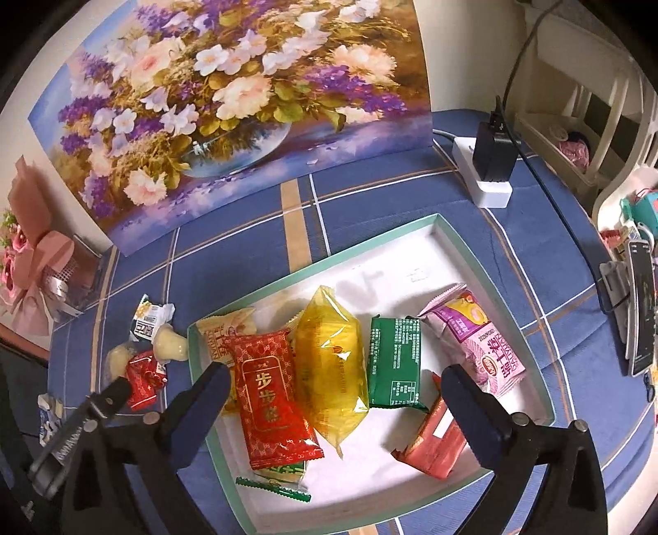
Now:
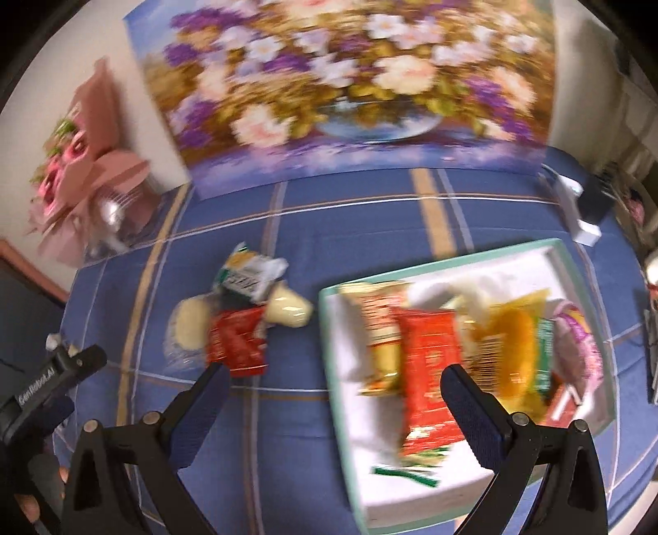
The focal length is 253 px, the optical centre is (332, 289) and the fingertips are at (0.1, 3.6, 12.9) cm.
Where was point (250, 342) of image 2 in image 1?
[152, 378]
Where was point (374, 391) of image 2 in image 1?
[227, 412]
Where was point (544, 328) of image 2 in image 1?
[409, 329]
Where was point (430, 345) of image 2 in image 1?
[258, 368]
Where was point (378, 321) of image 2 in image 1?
[217, 351]
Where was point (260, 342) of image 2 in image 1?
[162, 377]
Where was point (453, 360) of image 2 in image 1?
[281, 380]
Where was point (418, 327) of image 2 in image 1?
[246, 353]
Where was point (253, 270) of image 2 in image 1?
[150, 318]
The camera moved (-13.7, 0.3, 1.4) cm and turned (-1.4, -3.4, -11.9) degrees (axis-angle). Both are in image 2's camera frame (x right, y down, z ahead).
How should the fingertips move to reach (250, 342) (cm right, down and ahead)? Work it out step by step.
In image 1: (152, 378)
Lens distortion: too large to triangulate
Depth by eye: about 21.8 cm
Right of the camera: about -7.5 cm
Down from the camera: about 4.8 cm
Offset = (right, down, depth) - fingertips = (-7.5, 4.8, 21.8) - (0.1, 3.6, 12.9) = (-7.6, 1.2, 8.9) cm
Would the fingertips close on that exact spot? no
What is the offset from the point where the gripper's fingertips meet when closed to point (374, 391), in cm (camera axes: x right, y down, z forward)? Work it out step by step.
In image 1: (227, 412)
Lens distortion: too large to triangulate
Depth by eye: about 19.3 cm
Right of the camera: about 3.4 cm
Down from the camera: about 8.3 cm
Offset = (right, down, depth) - fingertips = (3.4, 8.3, 19.3) - (0.1, 3.6, 12.9) = (3.3, 4.7, 6.4) cm
Would the fingertips close on that exact spot? no
